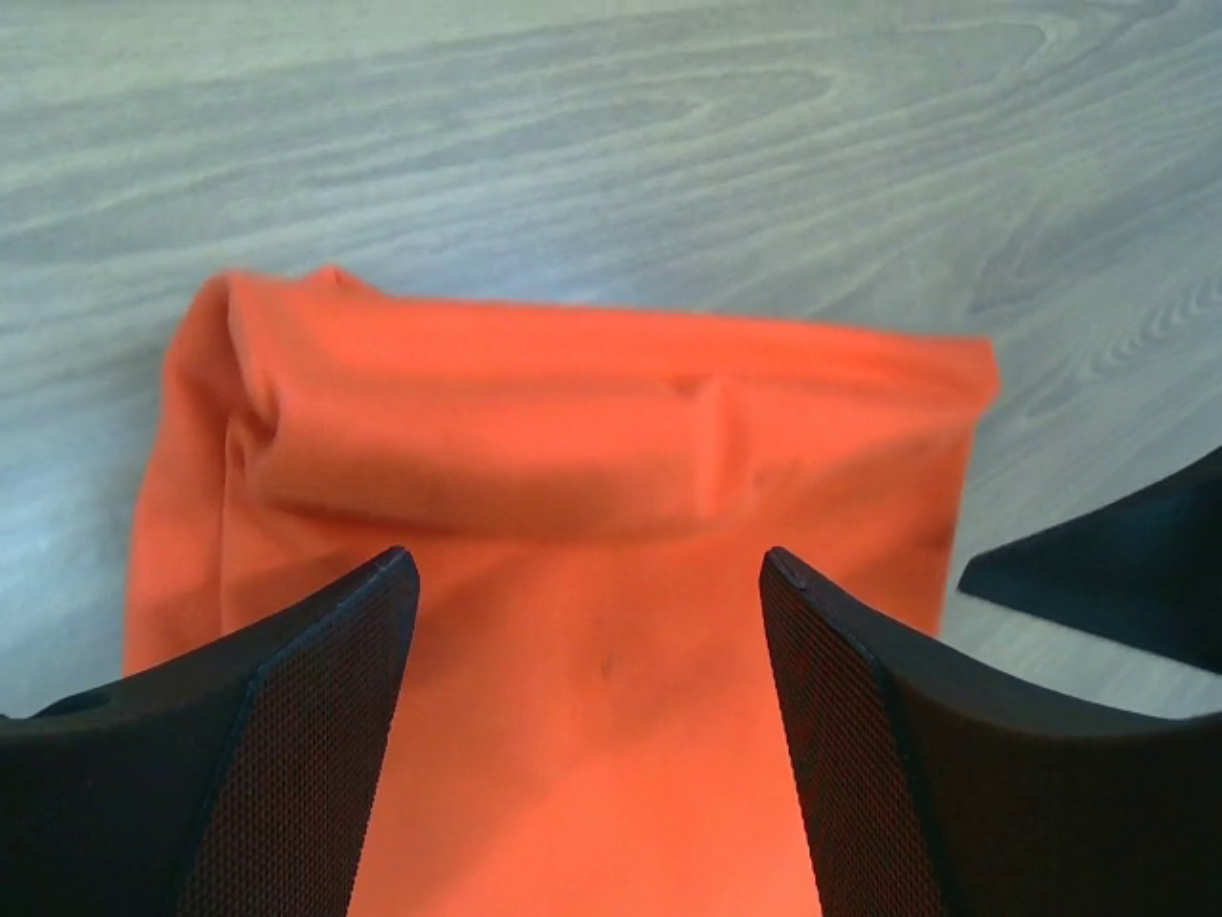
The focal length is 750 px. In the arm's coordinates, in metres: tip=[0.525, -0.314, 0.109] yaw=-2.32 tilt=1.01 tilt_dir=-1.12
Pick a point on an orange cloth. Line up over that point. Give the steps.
Orange cloth: pixel (587, 472)
Where the gripper would land: (501, 547)
Gap right in the picture ≈ 0.013 m
Gap up in the picture ≈ 0.019 m
Picture right, in the arm's axes = (cos(yaw), sin(yaw)) = (cos(-2.32), sin(-2.32)) = (-0.681, -0.732)
Picture up, in the arm's axes = (-sin(yaw), cos(yaw)) = (0.732, -0.681)
Move = gap right × picture right + gap up × picture up = 0.013 × (-0.681, -0.732) + 0.019 × (0.732, -0.681) = (0.005, -0.022) m
Target = tip + move = (0.525, -0.314) + (0.005, -0.022) = (0.530, -0.336) m
Length of the move = √(0.005² + (-0.022)²) = 0.023 m
Lined up before the move (within 0.02 m)? 0.023 ≥ 0.02, so no
